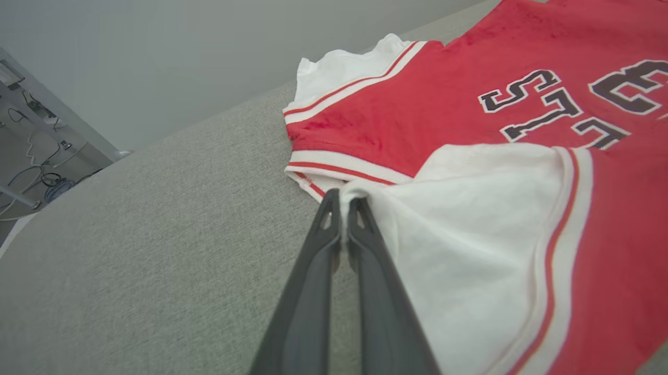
1. Compute the depth of the spot at pixel (397, 150) in camera coordinates.
a. 11.2 inches b. 7.0 inches
b.
2. Estimate how far the spot at pixel (461, 35) lies from the spot at pixel (159, 176) in the physical scene.
a. 20.8 inches b. 53.8 inches c. 33.4 inches d. 12.9 inches
d.
3. From where the camera sits, does the spot at pixel (474, 140) lie nearer than the spot at pixel (461, 35)?
a. No b. Yes
b.
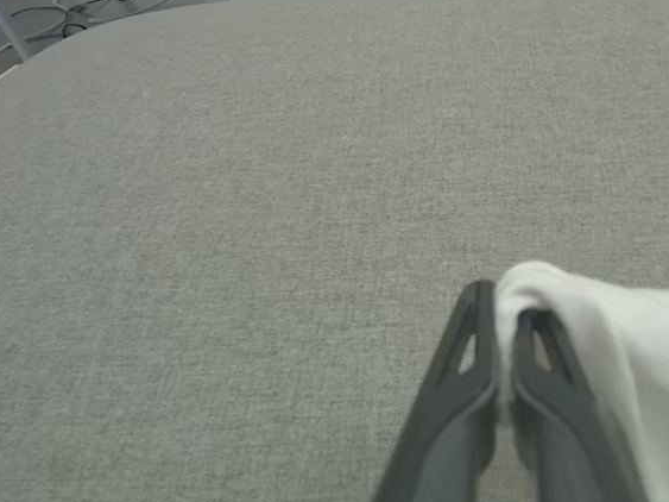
4. Compute the depth of the spot at pixel (42, 77) in camera coordinates.
a. 8.8 inches b. 15.4 inches
b.
5. Estimate how far the spot at pixel (389, 140) lies from the spot at pixel (42, 77) in the physical scene.
a. 41.9 inches b. 4.8 inches c. 9.8 inches d. 20.3 inches
c.
6. From where the camera sits, does the spot at pixel (544, 375) lie nearer than the spot at pixel (285, 271)?
a. Yes b. No
a.
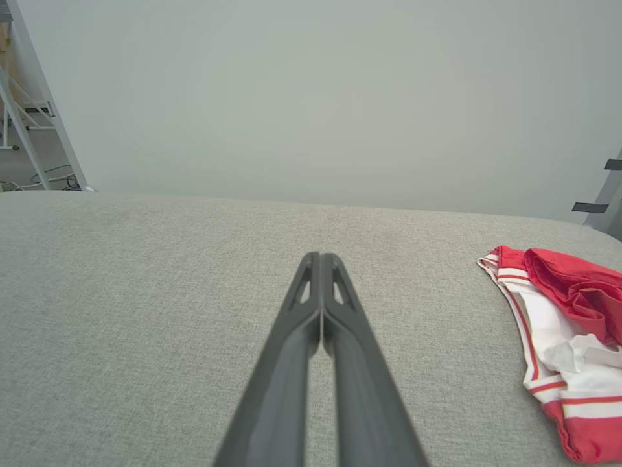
7. Compute the depth of the spot at pixel (597, 201) in camera coordinates.
a. 24.6 inches b. 34.5 inches c. 17.5 inches d. 48.3 inches
a.
8. Estimate how far the spot at pixel (183, 353) lies from the spot at pixel (529, 35) in the physical scene.
a. 2.6 inches b. 12.1 inches c. 5.7 inches d. 26.0 inches
d.
9. From where the camera sits, does the spot at pixel (529, 35) lie nearer than the spot at pixel (202, 104)?
a. Yes b. No
a.
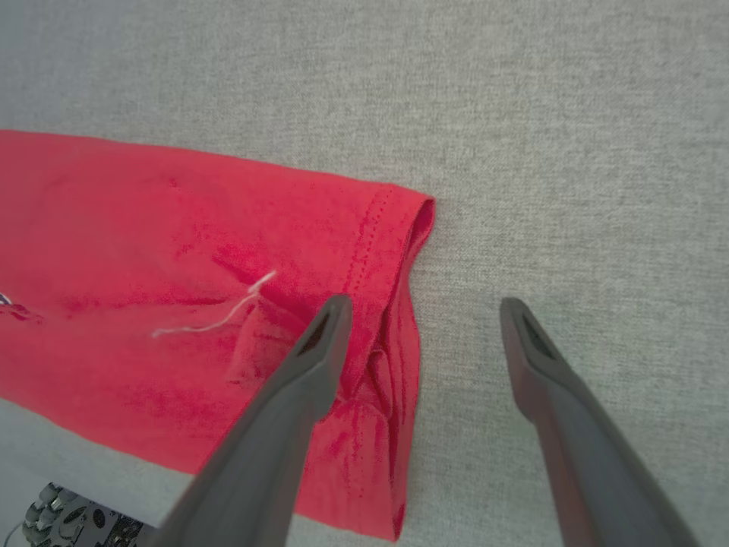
10. Compute the depth of the spot at pixel (484, 411) in camera coordinates.
a. 5.1 inches b. 2.8 inches
a.
11. Estimate how far the spot at pixel (171, 179) lies from the spot at pixel (44, 57) in the physical scene.
a. 8.4 inches b. 12.7 inches c. 3.6 inches d. 5.5 inches
d.
12. From where the camera sits, does the spot at pixel (171, 179) lie nearer than the spot at pixel (44, 57)?
a. Yes b. No
a.
